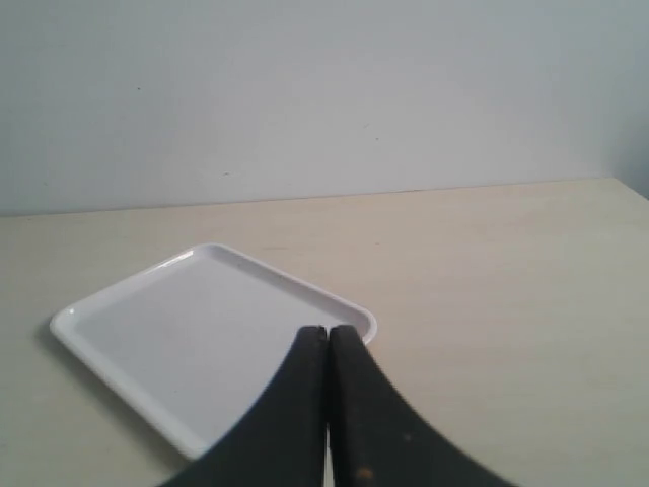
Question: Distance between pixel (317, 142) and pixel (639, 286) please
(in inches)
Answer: 16.0 inches

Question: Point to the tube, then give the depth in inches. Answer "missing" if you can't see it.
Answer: missing

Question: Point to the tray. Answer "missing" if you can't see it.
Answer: (173, 336)

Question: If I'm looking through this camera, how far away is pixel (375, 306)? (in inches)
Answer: 18.9 inches

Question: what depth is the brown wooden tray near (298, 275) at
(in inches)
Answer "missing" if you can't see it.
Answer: missing

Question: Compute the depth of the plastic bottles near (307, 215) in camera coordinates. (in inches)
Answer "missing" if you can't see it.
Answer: missing

